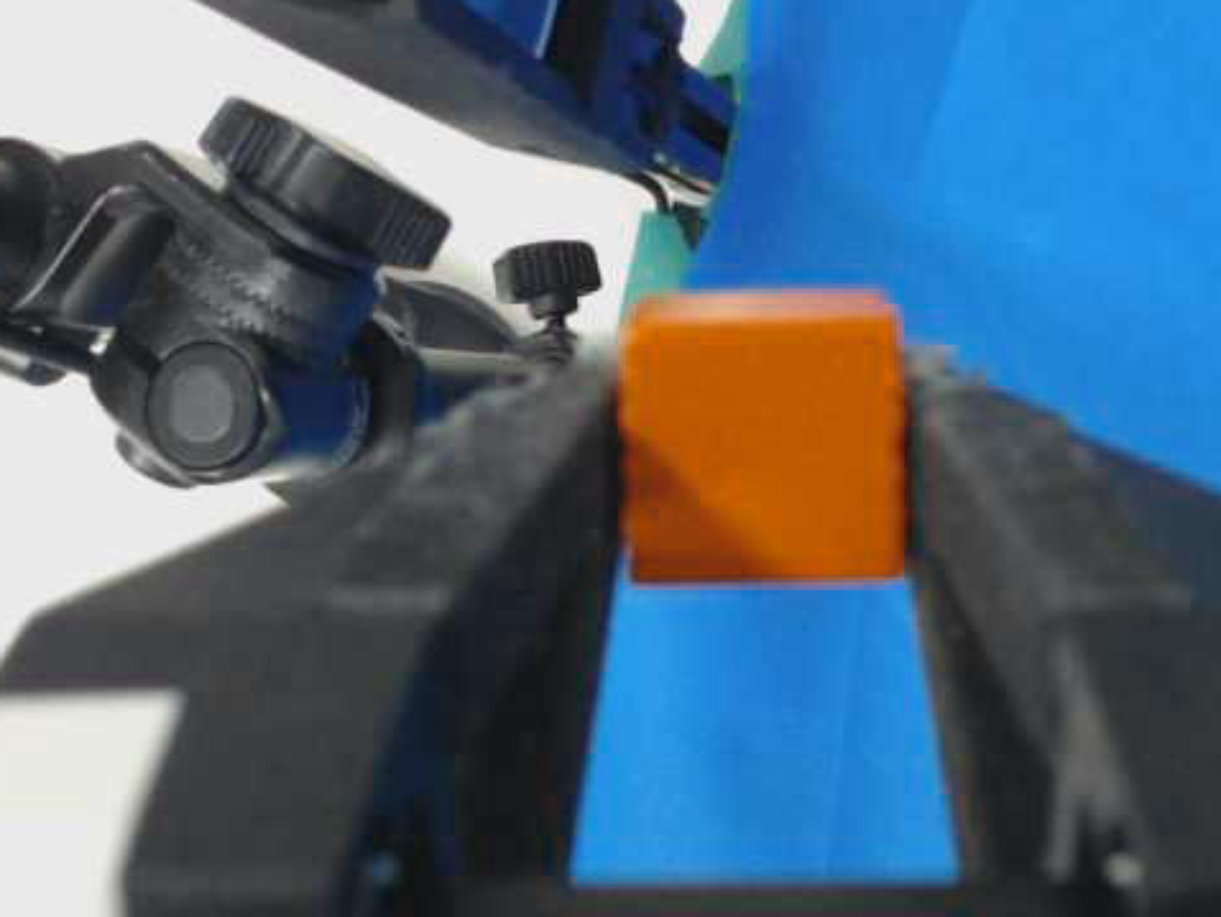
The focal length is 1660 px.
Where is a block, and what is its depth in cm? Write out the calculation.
Pixel: (762, 438)
Endpoints: (624, 438), (902, 438)
Apparent size = 902 - 624 = 278 px
True size ≈ 2.2 cm
Distance = focal length × true size / apparent size = 1660 × 2.2 / 278 = 13.1 cm
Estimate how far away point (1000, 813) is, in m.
0.117
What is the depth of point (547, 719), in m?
0.124
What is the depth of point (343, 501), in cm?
11.0
